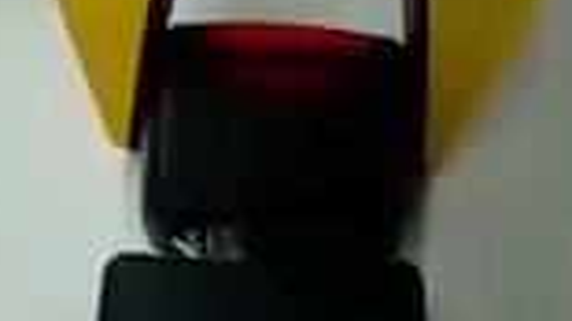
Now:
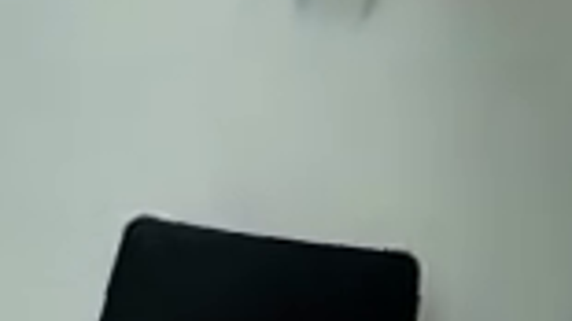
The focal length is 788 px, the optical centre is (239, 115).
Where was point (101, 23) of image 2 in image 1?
out of view
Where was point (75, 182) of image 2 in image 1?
out of view
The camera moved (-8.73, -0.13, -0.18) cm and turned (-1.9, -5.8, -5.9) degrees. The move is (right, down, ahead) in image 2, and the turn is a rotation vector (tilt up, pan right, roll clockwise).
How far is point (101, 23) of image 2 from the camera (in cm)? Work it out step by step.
Match in image 1: out of view, so can't triangulate
Estimated depth ≈ 19.4 cm
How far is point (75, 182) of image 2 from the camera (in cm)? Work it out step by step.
Match in image 1: out of view, so can't triangulate
Estimated depth ≈ 16.9 cm
